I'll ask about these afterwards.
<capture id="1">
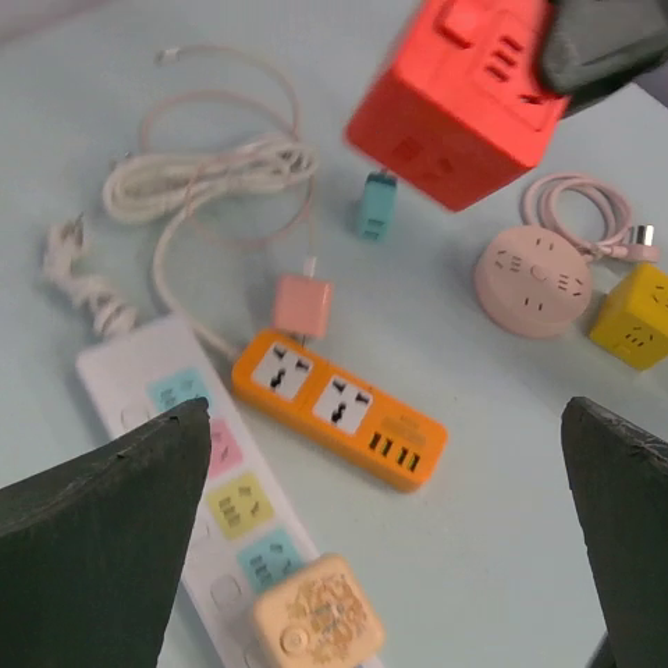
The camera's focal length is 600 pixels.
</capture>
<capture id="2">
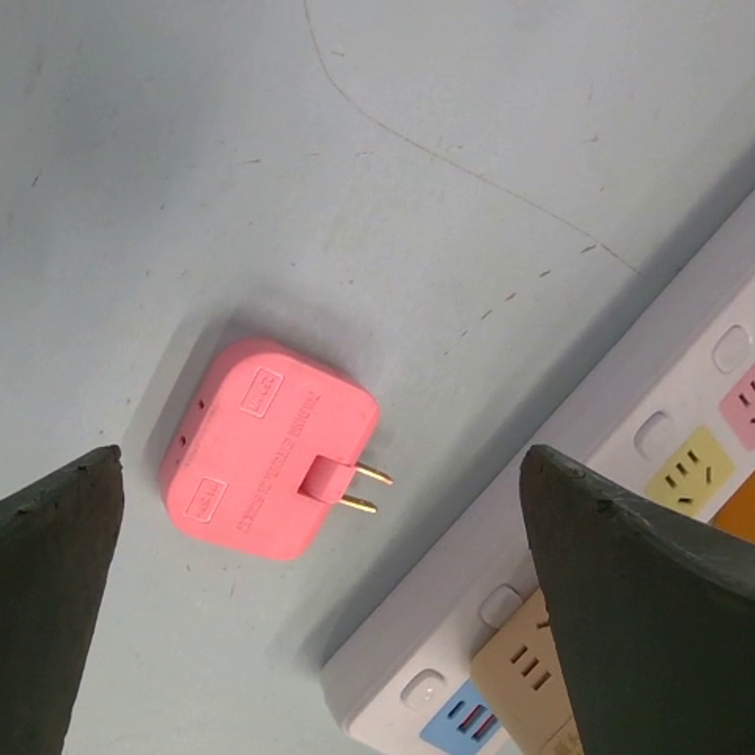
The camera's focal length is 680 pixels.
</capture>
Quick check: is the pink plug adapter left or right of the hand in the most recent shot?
left
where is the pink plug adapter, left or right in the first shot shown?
right
